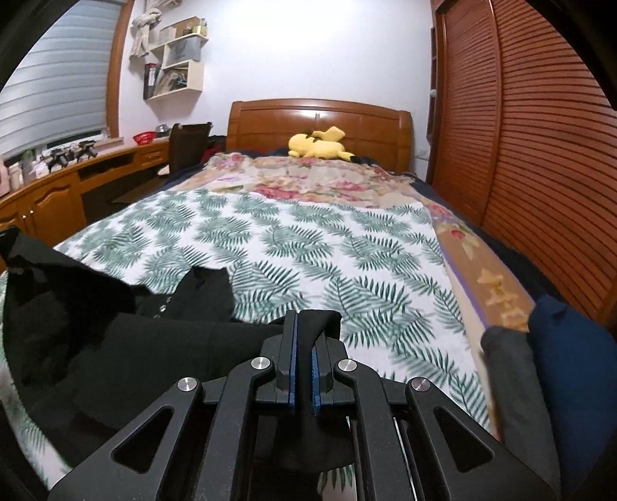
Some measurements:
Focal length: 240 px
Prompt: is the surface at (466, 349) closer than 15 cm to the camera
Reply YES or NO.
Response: NO

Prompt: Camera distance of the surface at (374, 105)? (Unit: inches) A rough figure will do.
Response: 59 in.

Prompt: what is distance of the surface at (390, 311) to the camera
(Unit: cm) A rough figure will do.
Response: Roughly 36 cm from the viewpoint.

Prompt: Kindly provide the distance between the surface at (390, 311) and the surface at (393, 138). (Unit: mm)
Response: Looks like 1634 mm.

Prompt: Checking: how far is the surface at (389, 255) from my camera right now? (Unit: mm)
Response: The surface at (389, 255) sits about 520 mm away.

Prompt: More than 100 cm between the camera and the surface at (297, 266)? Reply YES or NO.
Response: NO

